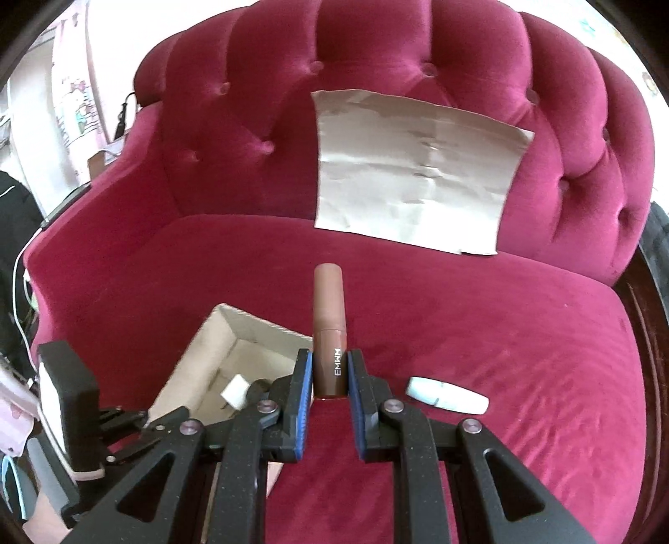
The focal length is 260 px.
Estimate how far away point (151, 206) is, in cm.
47.6
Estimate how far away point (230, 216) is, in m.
0.50
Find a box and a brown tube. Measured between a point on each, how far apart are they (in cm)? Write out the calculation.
Box: at (234, 352), depth ≈ 28.8 cm
Brown tube: at (329, 318), depth ≈ 12.9 cm
Gap in the image plane ≈ 12.9 cm
Depth gap = 28.8 - 12.9 = 15.9 cm
Straight-line distance = √(gap in the image plane² + depth gap²) = √(12.9² + 15.9²) = 20.5 cm
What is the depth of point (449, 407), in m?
0.22
